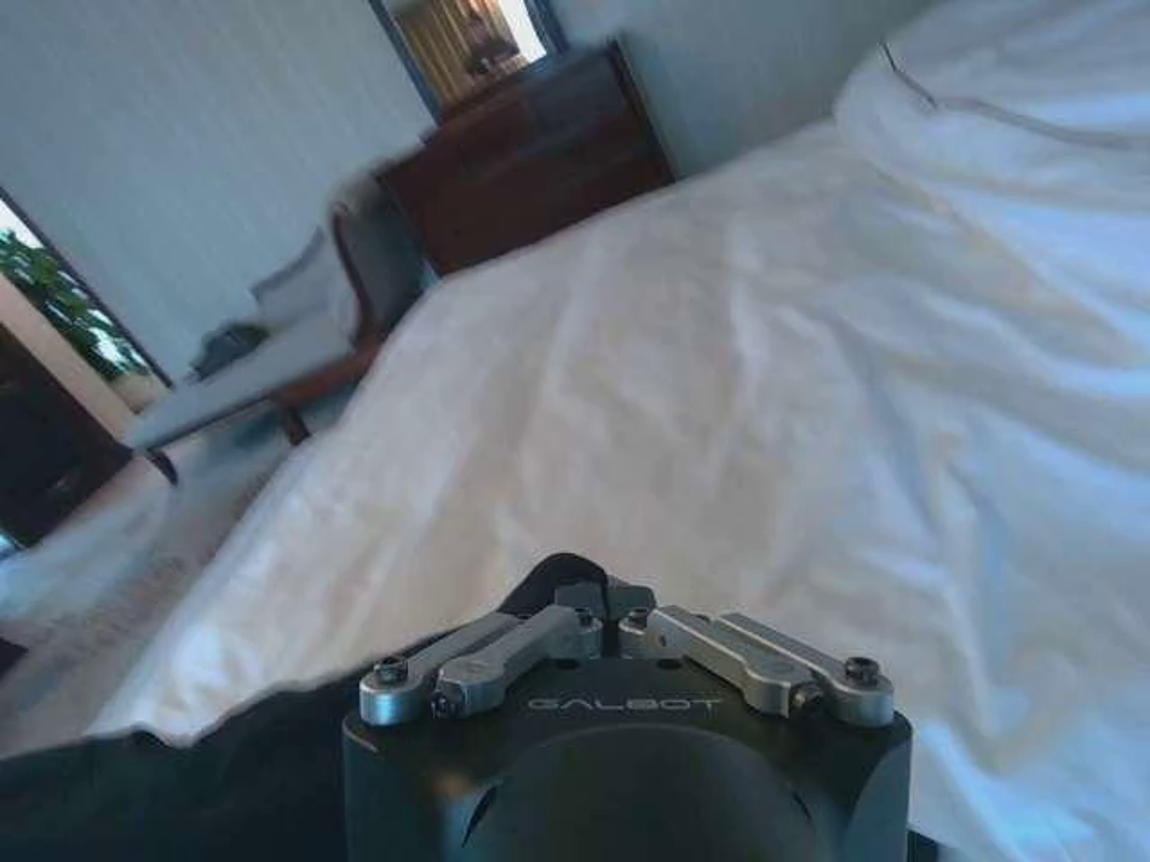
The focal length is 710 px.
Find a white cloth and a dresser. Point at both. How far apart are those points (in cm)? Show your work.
White cloth: at (823, 395), depth ≈ 64.4 cm
Dresser: at (557, 144), depth ≈ 273.1 cm
Gap in the image plane ≈ 113.3 cm
Depth gap = 273.1 - 64.4 = 208.7 cm
Total distance = √(gap in the image plane² + depth gap²) = √(113.3² + 208.7²) = 237.5 cm
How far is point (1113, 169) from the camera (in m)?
0.587
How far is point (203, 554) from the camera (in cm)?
270.1
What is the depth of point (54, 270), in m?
4.447
